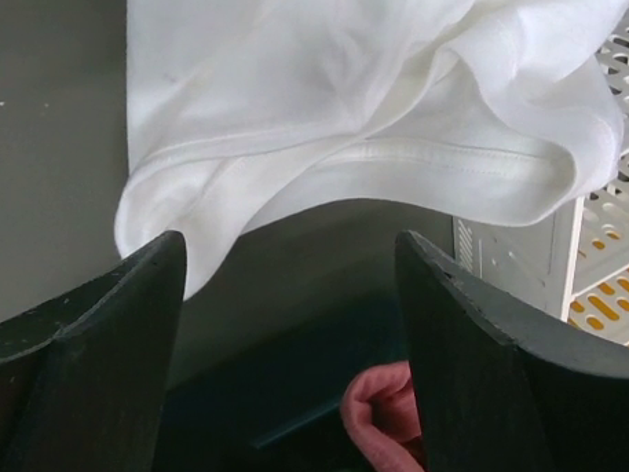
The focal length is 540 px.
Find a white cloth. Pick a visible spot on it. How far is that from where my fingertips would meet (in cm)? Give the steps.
Where the fingertips would meet: at (289, 243), depth: about 14.9 cm
White cloth: at (372, 17), depth: about 17.7 cm
Forward = object depth - fingertip depth = 17.7 - 14.9 = 2.8 cm
Right of the fingertips: about 2.7 cm
Down from the fingertips: about -7.0 cm
Distance = sqrt(forward^2 + right^2 + down^2) = sqrt(2.8^2 + 2.7^2 + (-7.0)^2) = 8.0 cm
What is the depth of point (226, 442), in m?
0.22
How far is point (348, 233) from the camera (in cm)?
30.0
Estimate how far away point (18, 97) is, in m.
0.19
